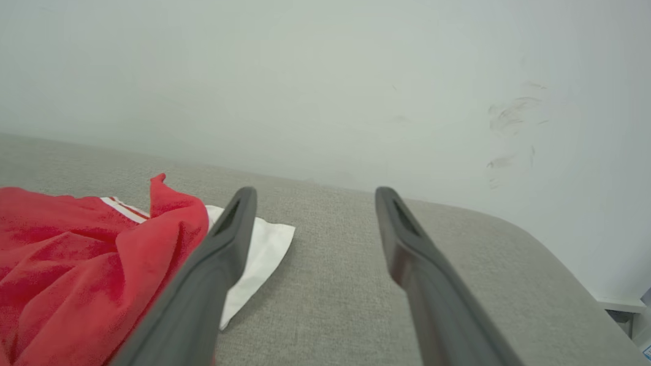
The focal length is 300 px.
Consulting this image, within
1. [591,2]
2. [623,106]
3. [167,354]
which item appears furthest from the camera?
[623,106]

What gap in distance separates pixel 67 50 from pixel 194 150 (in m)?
0.28

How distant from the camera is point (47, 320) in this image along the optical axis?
15.4 cm

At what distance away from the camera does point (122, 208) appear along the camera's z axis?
26.2 centimetres

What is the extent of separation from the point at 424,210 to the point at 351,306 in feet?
0.72

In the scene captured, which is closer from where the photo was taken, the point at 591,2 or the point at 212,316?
the point at 212,316

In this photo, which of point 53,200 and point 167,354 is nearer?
point 167,354

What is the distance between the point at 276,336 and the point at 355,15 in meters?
0.46

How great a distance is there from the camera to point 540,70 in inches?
19.59

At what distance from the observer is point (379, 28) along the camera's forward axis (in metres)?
0.47

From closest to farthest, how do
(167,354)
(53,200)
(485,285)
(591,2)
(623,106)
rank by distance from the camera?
(167,354), (53,200), (485,285), (591,2), (623,106)

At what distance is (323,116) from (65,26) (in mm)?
478

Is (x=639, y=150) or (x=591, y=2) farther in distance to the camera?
(x=639, y=150)

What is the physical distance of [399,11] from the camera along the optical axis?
0.46m

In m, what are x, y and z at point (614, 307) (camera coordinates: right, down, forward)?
(0.750, 0.323, 0.768)

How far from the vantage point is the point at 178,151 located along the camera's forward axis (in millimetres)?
580

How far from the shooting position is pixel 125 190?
307 millimetres

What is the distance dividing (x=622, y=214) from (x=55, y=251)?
0.93 meters

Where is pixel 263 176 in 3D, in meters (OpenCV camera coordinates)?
(-0.086, -0.010, 0.406)

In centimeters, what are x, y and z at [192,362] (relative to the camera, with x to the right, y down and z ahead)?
(-2.8, 3.8, 6.2)

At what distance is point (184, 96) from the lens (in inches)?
20.87

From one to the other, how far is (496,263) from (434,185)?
28.9 cm

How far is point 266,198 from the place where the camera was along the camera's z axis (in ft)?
1.15
